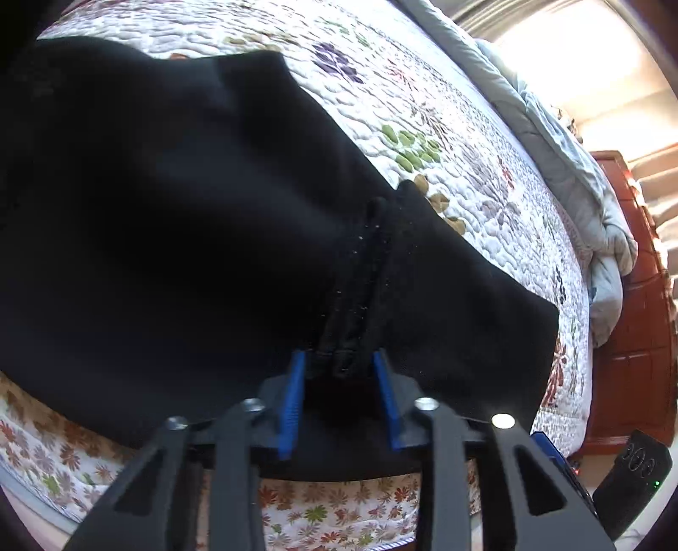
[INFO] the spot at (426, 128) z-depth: 25 cm
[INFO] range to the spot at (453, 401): 15 cm
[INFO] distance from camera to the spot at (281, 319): 11 cm
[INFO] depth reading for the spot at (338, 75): 19 cm
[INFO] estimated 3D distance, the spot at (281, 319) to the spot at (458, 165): 28 cm
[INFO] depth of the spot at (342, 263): 12 cm
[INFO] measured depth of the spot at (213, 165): 9 cm
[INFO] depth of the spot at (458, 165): 26 cm
